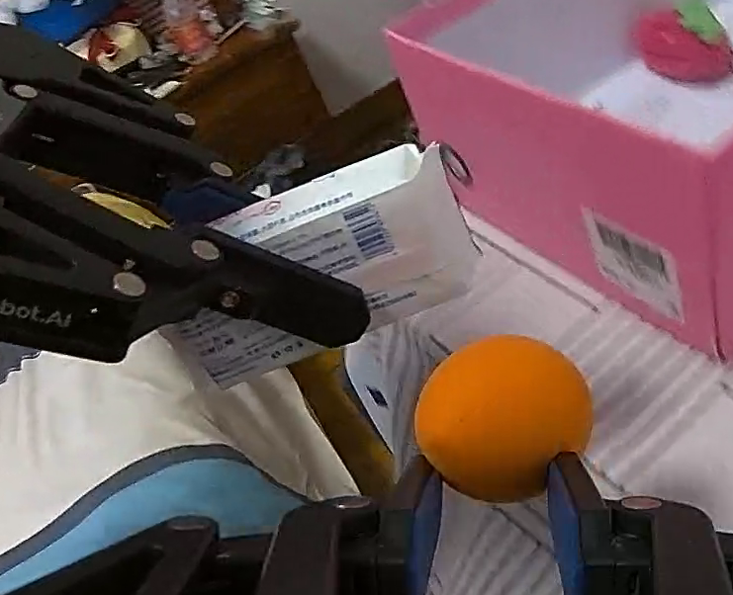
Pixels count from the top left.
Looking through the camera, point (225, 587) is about 0.09 m away.
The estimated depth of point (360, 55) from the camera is 1.78 m.
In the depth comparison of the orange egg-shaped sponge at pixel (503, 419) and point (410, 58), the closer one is the orange egg-shaped sponge at pixel (503, 419).
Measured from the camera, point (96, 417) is 0.80 m away.
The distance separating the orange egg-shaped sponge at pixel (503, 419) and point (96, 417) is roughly 0.75 m.
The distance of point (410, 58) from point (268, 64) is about 1.04 m.
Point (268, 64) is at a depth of 1.31 m.
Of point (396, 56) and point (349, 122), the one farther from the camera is point (349, 122).
